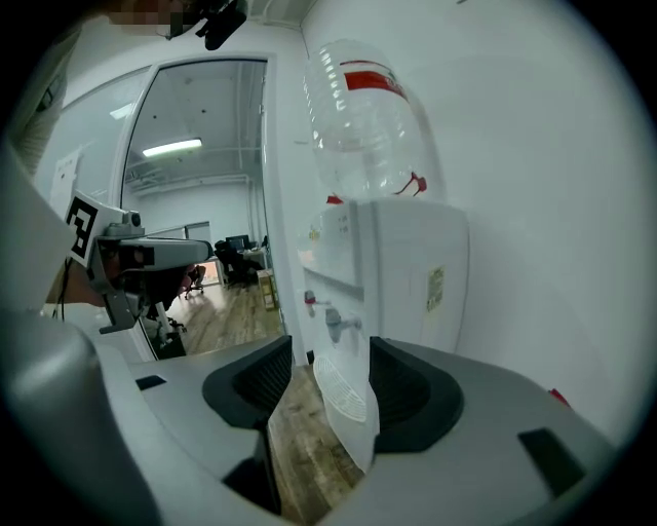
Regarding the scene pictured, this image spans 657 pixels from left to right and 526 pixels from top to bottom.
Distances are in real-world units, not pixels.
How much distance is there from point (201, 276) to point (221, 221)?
1503mm

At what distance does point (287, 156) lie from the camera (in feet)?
2.57

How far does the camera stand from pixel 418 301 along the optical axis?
0.19 meters

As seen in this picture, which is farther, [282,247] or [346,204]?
[282,247]

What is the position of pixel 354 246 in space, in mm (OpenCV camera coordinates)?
(29, -19, 177)

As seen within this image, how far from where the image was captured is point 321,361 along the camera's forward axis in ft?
1.36

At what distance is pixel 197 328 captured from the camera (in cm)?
145.4

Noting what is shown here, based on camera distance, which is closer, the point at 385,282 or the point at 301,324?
the point at 385,282

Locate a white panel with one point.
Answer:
(354, 446)

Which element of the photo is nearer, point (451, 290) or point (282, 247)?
point (451, 290)

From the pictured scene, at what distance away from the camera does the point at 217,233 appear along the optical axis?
11.529 ft

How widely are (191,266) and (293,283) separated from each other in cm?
71.4

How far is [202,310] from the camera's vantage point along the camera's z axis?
1.98m

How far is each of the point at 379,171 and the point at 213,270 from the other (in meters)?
4.50

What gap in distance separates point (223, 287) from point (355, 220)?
4.22m

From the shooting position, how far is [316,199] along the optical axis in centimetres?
87.2

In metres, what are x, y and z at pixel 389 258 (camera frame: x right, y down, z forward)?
(0.065, -0.004, 0.161)

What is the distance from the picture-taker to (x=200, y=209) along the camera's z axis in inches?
129.03
